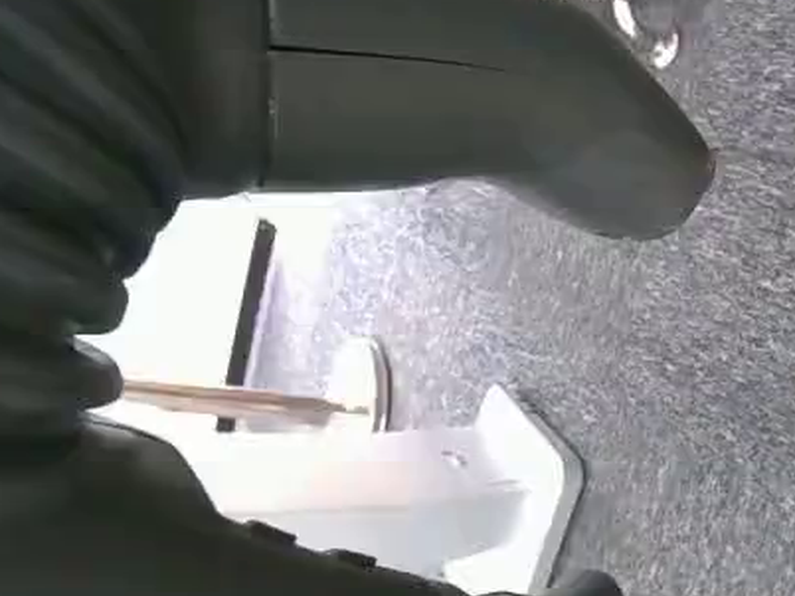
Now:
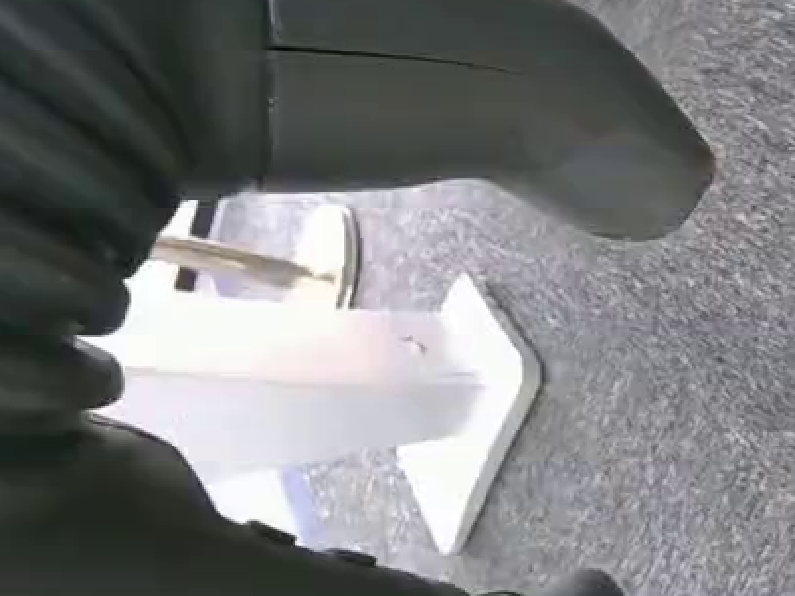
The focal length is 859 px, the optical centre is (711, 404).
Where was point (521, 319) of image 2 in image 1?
[556, 420]
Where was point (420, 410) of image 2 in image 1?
[463, 523]
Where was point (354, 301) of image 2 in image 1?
[389, 427]
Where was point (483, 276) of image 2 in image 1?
[514, 384]
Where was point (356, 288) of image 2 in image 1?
[390, 415]
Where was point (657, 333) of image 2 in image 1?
[696, 413]
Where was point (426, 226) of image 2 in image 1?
[452, 345]
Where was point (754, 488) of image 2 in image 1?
out of view
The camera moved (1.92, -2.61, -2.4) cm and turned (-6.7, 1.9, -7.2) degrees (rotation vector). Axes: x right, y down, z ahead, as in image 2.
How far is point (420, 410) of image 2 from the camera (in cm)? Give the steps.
In image 1: (463, 523)
Lens distortion: small
Without the rotation = (463, 523) rotated by (6.7, -1.9, 7.2) degrees = (427, 389)
Disparity in y = 389 - 410 = -21 px
Pixels from centre = 389 - 404 = -15 px
Depth = (focal length · move down - pixels from centre · move ahead) / disparity = (859 · (-2.61) - (-15) · (-2.4)) / (-21) = (-2241.99 - 36) / (-21) = -2277.99 / (-21) = 108.5 cm
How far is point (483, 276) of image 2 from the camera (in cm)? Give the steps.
In image 1: (514, 384)
Lens distortion: small
Without the rotation = (514, 384) rotated by (6.7, -1.9, 7.2) degrees = (492, 255)
Disparity in y = 255 - 276 = -21 px
Pixels from centre = 255 - 404 = -149 px
Depth = (focal length · move down - pixels from centre · move ahead) / disparity = (859 · (-2.61) - (-149) · (-2.4)) / (-21) = (-2241.99 - 357.6) / (-21) = -2599.59 / (-21) = 123.8 cm
